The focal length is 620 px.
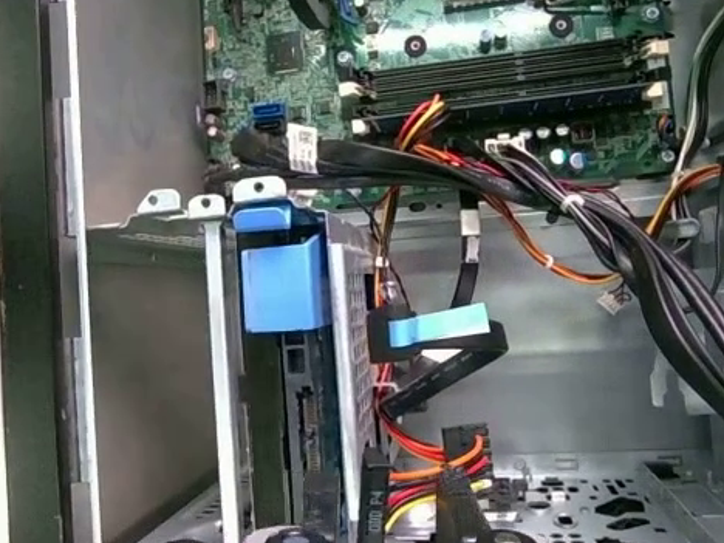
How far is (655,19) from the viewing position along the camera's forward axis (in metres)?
0.302

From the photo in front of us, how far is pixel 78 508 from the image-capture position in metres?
0.188

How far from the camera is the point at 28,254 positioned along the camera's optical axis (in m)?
0.186

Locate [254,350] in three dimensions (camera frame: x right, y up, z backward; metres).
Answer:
(-0.034, -0.025, -0.195)

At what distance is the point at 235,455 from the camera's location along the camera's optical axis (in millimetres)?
195

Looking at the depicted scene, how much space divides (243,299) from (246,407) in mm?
35

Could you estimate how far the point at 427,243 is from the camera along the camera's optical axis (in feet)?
1.108

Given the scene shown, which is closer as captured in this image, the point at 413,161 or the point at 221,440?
the point at 221,440

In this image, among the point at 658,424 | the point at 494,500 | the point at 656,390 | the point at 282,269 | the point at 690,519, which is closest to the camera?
the point at 282,269

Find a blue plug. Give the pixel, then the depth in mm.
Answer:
(438, 331), 158 mm

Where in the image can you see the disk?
(279, 286)

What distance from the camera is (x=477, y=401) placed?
1.089ft

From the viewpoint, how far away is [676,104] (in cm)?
30.9

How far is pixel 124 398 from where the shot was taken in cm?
24.4

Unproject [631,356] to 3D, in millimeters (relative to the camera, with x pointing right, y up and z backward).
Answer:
(139, -44, -320)

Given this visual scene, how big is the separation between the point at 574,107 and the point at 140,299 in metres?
0.223

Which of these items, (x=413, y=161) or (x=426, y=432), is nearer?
(x=413, y=161)

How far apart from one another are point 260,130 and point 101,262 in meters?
0.126

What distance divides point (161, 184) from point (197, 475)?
14.1cm
